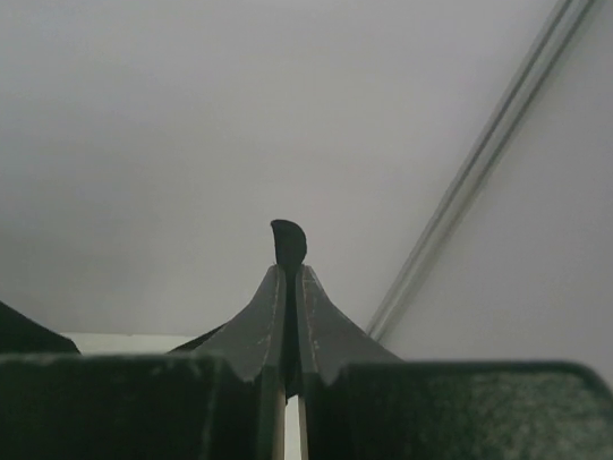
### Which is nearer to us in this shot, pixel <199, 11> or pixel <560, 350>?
Pixel <199, 11>

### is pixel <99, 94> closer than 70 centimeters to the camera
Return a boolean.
True

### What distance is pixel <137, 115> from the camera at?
48.8 centimeters

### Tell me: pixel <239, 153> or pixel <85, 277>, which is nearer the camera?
Pixel <239, 153>

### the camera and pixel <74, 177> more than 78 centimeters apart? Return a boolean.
False

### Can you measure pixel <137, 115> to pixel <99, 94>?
4.4 centimeters

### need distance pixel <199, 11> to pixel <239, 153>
16.8 centimeters

